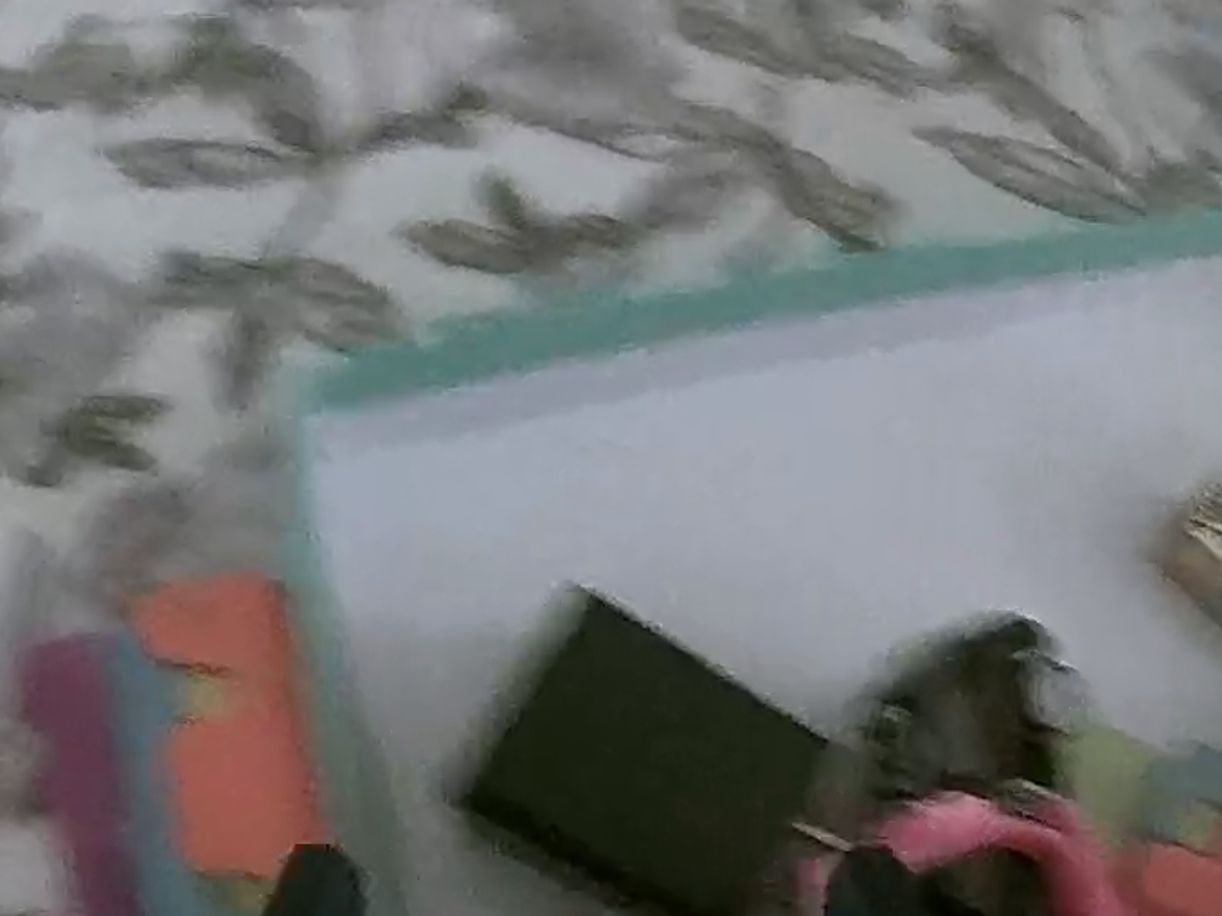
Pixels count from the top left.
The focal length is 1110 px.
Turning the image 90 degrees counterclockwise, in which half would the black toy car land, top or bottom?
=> top
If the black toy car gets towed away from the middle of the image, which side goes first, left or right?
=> right
